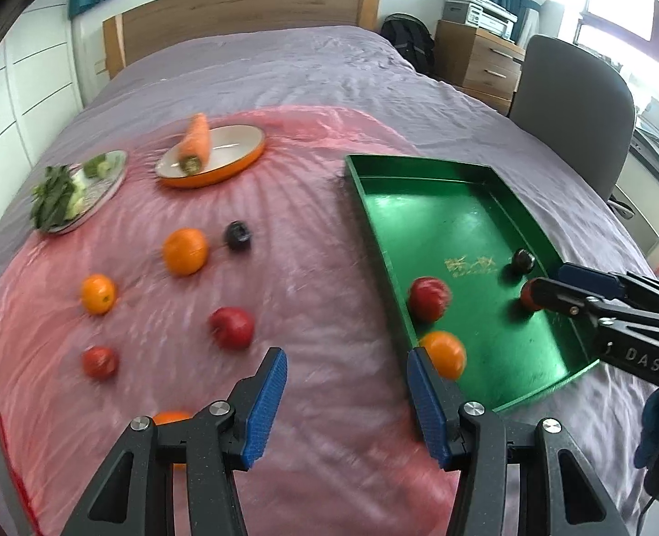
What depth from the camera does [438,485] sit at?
12.8 cm

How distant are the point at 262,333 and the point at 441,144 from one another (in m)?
0.431

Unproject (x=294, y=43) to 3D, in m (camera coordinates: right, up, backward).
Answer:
(-0.161, 0.948, -0.904)

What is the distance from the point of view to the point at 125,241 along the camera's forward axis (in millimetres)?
261

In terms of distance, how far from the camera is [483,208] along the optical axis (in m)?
0.323

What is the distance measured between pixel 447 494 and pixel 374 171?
33.5 centimetres

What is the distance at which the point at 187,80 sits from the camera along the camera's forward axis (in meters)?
0.692

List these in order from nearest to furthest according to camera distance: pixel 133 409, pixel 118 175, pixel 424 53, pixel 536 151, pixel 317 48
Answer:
pixel 133 409, pixel 118 175, pixel 536 151, pixel 317 48, pixel 424 53

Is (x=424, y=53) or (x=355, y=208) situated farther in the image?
(x=424, y=53)

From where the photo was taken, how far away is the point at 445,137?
456 mm

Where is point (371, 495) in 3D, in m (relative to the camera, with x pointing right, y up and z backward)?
(0.024, -0.140, -0.130)

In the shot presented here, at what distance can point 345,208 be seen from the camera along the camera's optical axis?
286mm

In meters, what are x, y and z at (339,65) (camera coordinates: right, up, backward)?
(0.024, 0.706, -0.797)

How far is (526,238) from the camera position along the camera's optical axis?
0.948 ft

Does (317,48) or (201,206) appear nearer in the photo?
(201,206)

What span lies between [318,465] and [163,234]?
26.7 centimetres

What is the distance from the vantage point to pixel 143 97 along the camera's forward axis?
63.2 centimetres

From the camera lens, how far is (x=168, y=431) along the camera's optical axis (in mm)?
62

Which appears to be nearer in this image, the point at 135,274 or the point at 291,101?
the point at 135,274

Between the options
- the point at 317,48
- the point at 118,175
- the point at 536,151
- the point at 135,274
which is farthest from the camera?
the point at 317,48

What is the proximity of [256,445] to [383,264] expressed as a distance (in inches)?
6.64

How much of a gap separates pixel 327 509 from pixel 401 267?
20.6cm

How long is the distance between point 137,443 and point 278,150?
1.243 feet
